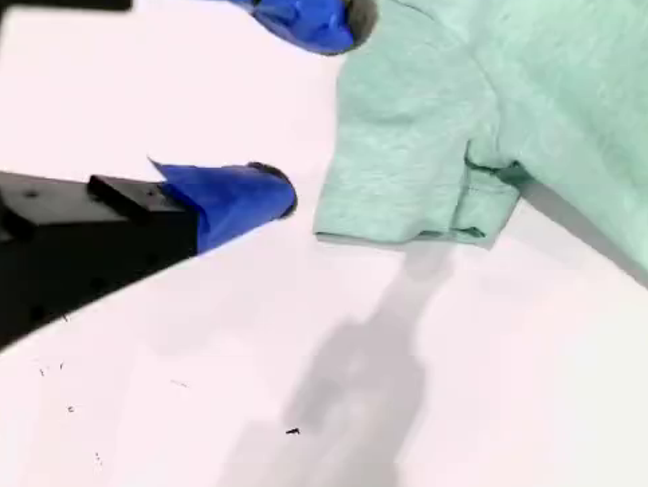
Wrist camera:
Q: The spot at <519, 291> and the spot at <295, 328>: which one is nearer to the camera?
A. the spot at <295, 328>
B. the spot at <519, 291>
A: B. the spot at <519, 291>
Q: In three-dimensional space, how far apart are the spot at <196, 38> and the spot at <519, 291>?
A. 65 millimeters
B. 114 millimeters
C. 352 millimeters
D. 200 millimeters
A: D. 200 millimeters
Q: What's the depth of the spot at <370, 452> in this frame?
A. 169 millimeters
B. 104 millimeters
C. 275 millimeters
A: A. 169 millimeters
Q: Which one is closer up, the spot at <144, 408> or the spot at <196, 38>?
A. the spot at <196, 38>
B. the spot at <144, 408>
A: B. the spot at <144, 408>
Q: How much more depth does the spot at <334, 134> have than the spot at <608, 242>?
A. 62 millimeters
B. 129 millimeters
A: A. 62 millimeters
